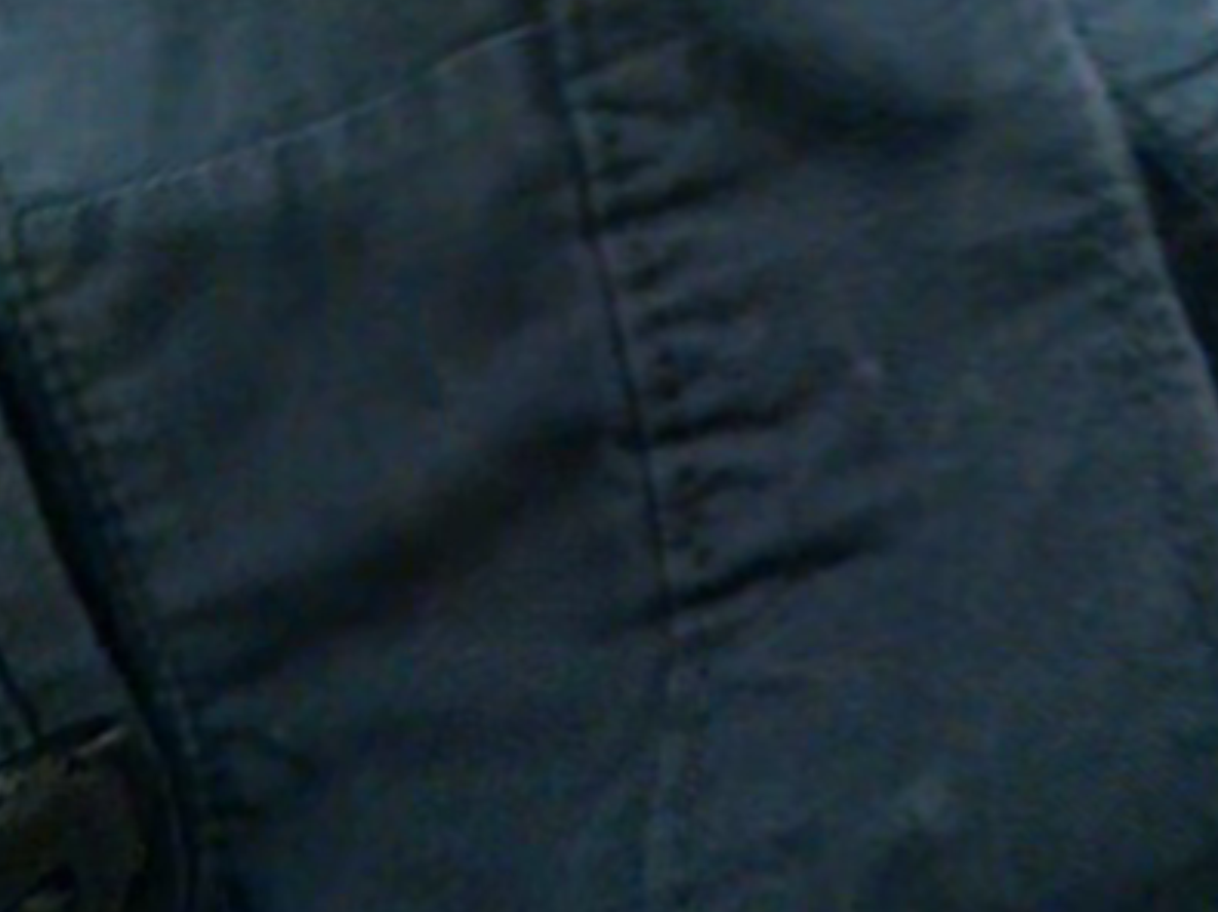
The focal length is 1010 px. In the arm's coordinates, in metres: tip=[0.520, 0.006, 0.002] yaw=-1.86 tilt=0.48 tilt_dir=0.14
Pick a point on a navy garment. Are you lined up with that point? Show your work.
Navy garment: at (627, 349)
Spot straight below the gripper: (608, 770)
Gap right in the picture ≈ -0.001 m
Gap up in the picture ≈ 0.041 m
Picture right, in the arm's axes = (cos(yaw), sin(yaw)) = (cos(-1.86), sin(-1.86)) = (-0.285, -0.958)
Picture up, in the arm's axes = (-sin(yaw), cos(yaw)) = (0.958, -0.285)
Move = gap right × picture right + gap up × picture up = -0.001 × (-0.285, -0.958) + 0.041 × (0.958, -0.285) = (0.040, -0.011) m
Goal = tip + move = (0.520, 0.006) + (0.040, -0.011) = (0.560, -0.005) m
Length of the move = √(0.040² + (-0.011)²) = 0.041 m
Lined up (within 0.02 m)? 0.041 ≥ 0.02, so no
